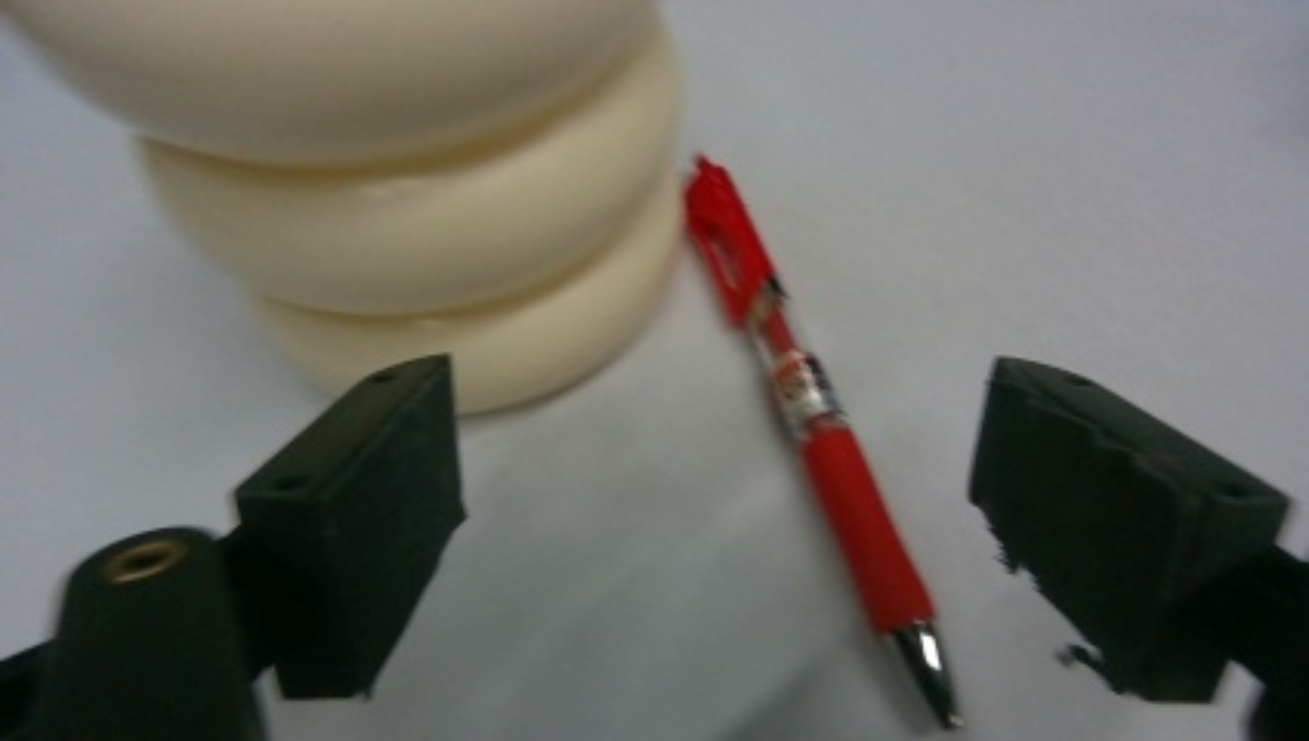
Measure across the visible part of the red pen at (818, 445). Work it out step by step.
Physical size ~ 1.1 cm
Opposite edges: (800, 454), (851, 431)
Size in pixels = sqrt((851 - 800)**2 + (454 - 431)**2) = 56 px
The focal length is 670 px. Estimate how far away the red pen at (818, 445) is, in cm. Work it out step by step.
Depth = focal length * physical size / size in pixels = 670 * 1.1 / 56 = 13.2 cm
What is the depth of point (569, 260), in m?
0.122
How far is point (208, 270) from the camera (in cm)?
18.2
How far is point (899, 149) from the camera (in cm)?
19.9
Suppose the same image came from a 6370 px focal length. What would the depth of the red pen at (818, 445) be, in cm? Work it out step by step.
Depth = focal length * physical size / size in pixels = 6370 * 1.1 / 56 = 125.1 cm
